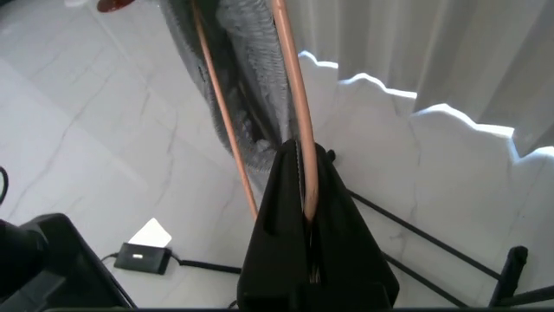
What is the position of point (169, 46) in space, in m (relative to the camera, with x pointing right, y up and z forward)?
(-0.757, 0.784, 1.999)

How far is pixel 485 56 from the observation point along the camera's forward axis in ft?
3.22

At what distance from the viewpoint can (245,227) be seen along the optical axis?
1.14 m

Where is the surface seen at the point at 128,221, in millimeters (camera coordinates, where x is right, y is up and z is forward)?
(-648, -292, 1232)

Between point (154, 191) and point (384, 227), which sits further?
point (154, 191)

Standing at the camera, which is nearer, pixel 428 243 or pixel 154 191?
pixel 428 243

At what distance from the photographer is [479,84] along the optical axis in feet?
3.49

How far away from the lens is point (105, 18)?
96.23 inches

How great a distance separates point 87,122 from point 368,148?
5.244ft

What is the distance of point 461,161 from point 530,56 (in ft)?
1.37

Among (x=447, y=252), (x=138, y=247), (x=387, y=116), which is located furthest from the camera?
(x=387, y=116)

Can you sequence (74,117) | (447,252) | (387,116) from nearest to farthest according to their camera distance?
1. (447,252)
2. (387,116)
3. (74,117)

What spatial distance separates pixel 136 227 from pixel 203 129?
0.57 m

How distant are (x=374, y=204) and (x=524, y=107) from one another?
651 millimetres

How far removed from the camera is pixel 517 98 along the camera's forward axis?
1005 mm

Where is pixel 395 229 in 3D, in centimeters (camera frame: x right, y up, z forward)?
(44.4, -27.1, 102.3)

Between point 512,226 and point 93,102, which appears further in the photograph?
point 93,102

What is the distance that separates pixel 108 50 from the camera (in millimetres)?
2117

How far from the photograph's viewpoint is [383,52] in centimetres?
126.4

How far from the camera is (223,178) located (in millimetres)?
1288

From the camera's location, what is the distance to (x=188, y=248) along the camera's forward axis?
1122mm

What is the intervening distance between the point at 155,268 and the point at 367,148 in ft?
3.26

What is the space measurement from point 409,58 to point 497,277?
2.868ft
